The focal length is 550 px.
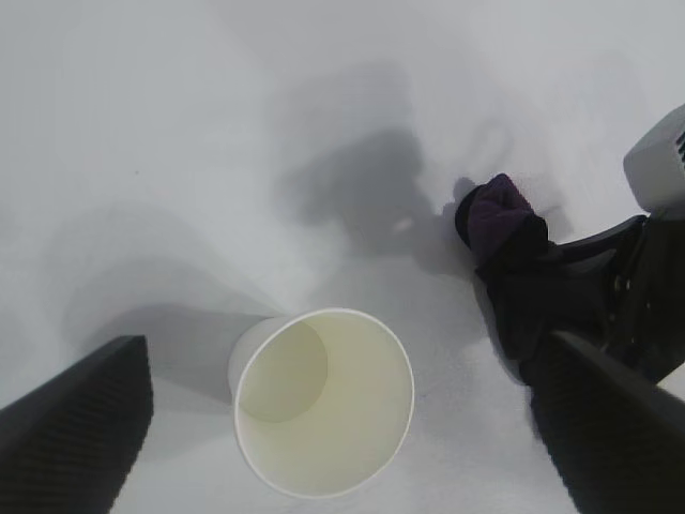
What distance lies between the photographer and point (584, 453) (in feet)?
0.339

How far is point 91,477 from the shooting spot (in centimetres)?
9.7

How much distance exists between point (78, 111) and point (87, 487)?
192mm

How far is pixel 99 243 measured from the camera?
0.796 ft

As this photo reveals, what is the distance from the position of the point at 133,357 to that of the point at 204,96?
0.180 m

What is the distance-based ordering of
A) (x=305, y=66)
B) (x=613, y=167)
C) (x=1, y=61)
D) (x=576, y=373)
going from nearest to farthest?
(x=576, y=373)
(x=1, y=61)
(x=305, y=66)
(x=613, y=167)

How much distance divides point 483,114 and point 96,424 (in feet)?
0.915

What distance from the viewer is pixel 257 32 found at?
276 mm

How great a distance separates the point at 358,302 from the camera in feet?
0.943

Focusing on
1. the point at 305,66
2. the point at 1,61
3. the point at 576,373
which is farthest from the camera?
the point at 305,66

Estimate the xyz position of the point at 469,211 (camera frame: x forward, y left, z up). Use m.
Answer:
(0.305, -0.066, 0.017)

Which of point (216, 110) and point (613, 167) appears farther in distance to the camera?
point (613, 167)

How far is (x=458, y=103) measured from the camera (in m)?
0.319

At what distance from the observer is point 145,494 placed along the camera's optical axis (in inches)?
9.55

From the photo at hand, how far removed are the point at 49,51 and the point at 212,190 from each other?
89 millimetres

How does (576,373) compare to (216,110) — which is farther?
(216,110)

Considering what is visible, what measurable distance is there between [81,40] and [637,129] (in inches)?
12.95

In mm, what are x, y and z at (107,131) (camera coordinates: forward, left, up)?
(247, 107, 50)

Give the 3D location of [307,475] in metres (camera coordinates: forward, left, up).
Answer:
(0.204, 0.015, -0.086)

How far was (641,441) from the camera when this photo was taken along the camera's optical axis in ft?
0.281

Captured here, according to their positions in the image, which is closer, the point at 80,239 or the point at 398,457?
the point at 80,239

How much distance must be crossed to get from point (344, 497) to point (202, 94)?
20.9cm

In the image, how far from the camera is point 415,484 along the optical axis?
0.962 feet
